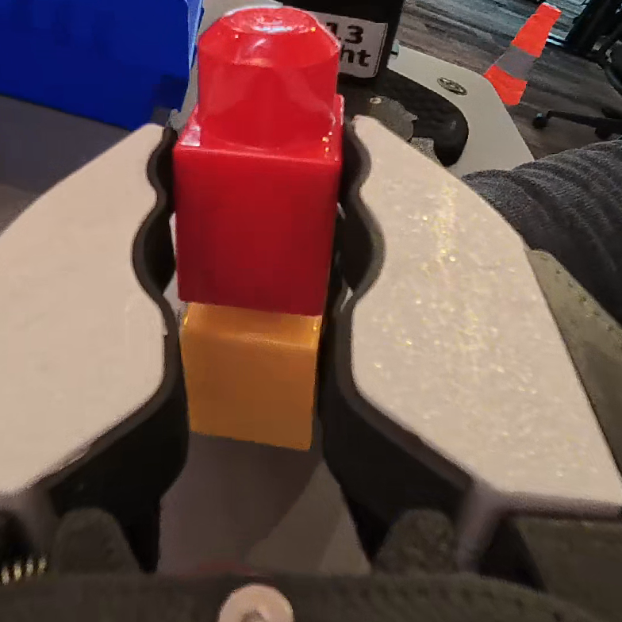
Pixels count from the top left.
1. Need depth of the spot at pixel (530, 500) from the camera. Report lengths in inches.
about 2.7 inches
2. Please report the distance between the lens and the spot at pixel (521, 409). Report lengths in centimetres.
about 7.6 centimetres
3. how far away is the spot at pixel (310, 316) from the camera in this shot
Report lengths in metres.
about 0.133 metres
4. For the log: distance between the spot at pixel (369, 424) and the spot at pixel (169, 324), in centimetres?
about 2.7 centimetres
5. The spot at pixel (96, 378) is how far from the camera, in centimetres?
about 7.4 centimetres
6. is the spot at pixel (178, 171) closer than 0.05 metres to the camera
no
